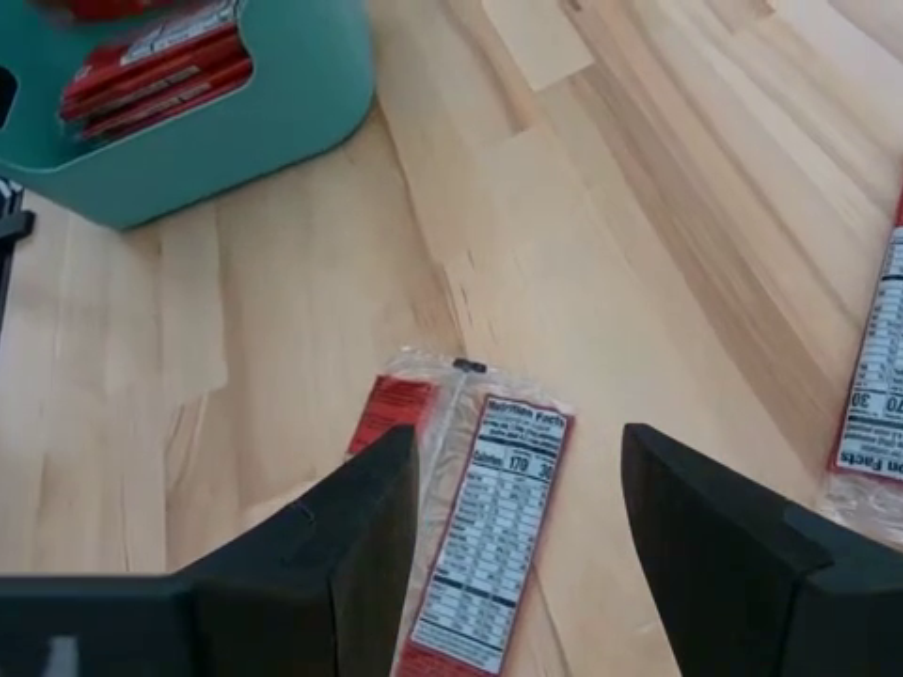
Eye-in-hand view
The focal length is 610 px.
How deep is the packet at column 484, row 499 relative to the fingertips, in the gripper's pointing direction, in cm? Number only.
12.8
